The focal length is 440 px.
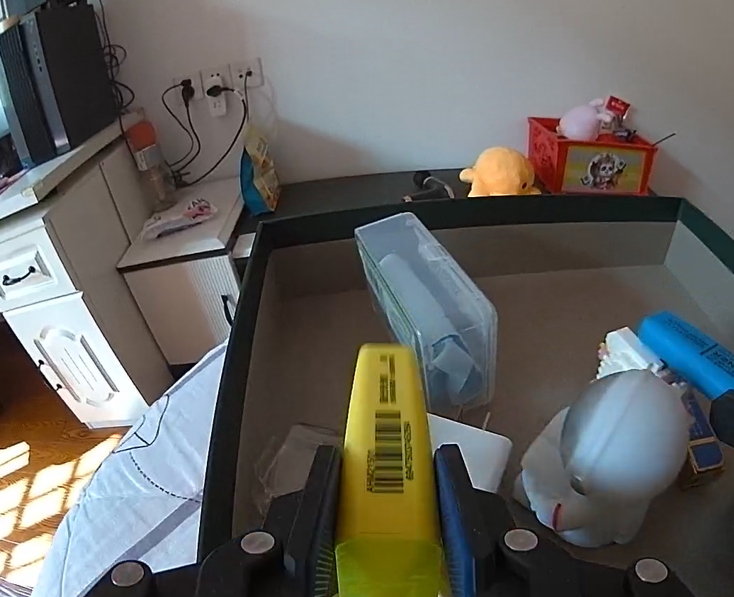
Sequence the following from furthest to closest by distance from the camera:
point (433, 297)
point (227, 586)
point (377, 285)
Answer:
point (377, 285), point (433, 297), point (227, 586)

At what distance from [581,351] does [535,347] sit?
0.026m

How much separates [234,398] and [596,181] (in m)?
1.174

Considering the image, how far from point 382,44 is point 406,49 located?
6.5 cm

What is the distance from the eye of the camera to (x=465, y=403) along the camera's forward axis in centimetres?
18.2

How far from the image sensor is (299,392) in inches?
7.97

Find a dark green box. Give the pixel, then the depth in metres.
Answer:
(223, 391), 0.146 metres

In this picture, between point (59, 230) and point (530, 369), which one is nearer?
point (530, 369)

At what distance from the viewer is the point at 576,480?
109mm

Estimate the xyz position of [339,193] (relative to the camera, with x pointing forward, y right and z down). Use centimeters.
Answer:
(115.2, -7.6, -28.4)

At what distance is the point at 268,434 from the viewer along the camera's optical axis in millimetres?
167

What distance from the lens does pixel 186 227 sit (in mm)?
999

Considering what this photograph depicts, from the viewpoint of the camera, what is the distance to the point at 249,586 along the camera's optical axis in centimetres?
6.2

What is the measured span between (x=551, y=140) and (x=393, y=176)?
450 mm

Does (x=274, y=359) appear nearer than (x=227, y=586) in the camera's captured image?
No

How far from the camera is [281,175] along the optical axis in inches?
48.59

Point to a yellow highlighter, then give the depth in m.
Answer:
(386,447), 0.109 m

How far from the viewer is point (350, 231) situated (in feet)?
0.798

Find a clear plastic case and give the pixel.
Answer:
(428,305)

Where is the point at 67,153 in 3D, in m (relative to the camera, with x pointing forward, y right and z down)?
(0.792, -0.684, -0.352)
